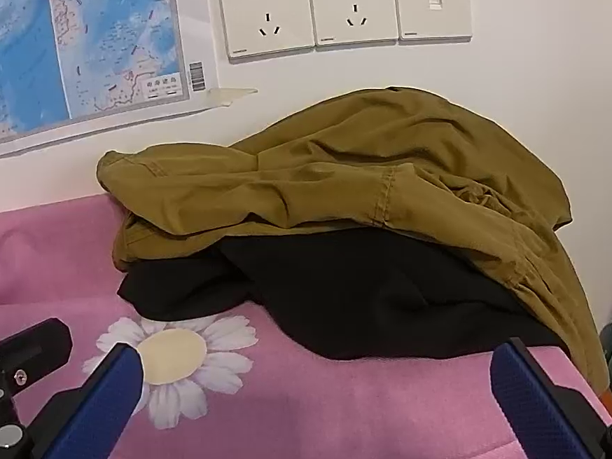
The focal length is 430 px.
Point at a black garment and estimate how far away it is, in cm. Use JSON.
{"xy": [352, 293], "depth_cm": 27.0}
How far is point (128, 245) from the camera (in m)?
0.34
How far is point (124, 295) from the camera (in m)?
0.34
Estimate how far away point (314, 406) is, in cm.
23.3
